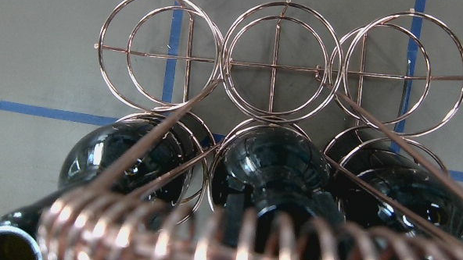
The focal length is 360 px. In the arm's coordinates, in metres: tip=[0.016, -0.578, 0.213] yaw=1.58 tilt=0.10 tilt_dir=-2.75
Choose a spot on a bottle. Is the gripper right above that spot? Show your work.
Bottle: pixel (389, 172)
Going straight down, the gripper lands at: (272, 140)
Offset right in the image ~ 0.072 m
Offset up in the image ~ 0.001 m
Image right, in the arm's axes = (cos(yaw), sin(yaw)) = (cos(1.58), sin(1.58)) = (-0.009, 1.000)
Image up, in the arm's axes = (-sin(yaw), cos(yaw)) = (-1.000, -0.009)
Move = offset right * image right + offset up * image up = 0.072 * (-0.009, 1.000) + 0.001 * (-1.000, -0.009) = (-0.002, 0.072) m
Target = tip + move = (0.016, -0.578) + (-0.002, 0.072) = (0.014, -0.506) m
Distance to move = sqrt((-0.002)**2 + 0.072**2) = 0.072 m
Lined up (within 0.02 m)? 0.072 >= 0.02, so no
